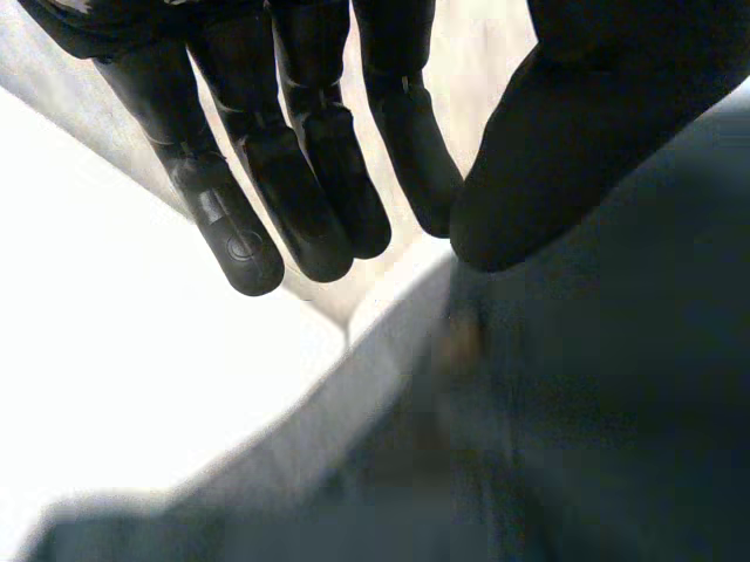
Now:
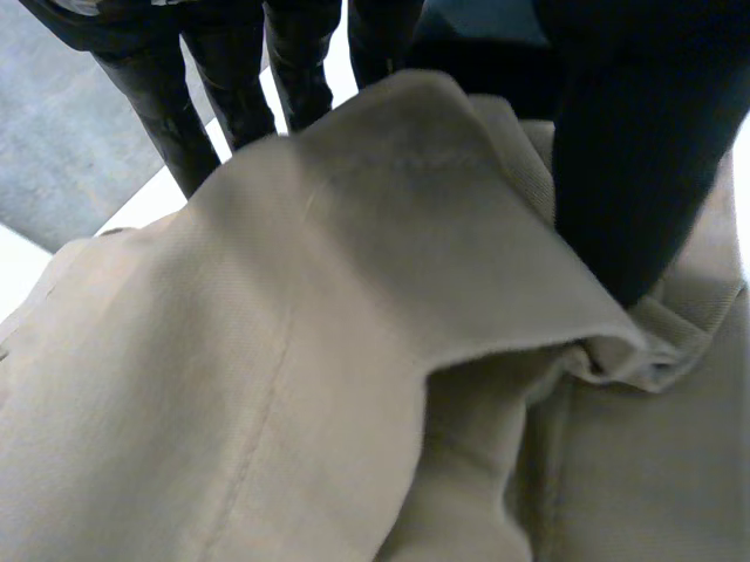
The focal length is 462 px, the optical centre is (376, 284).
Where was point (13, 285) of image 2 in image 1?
[310, 359]
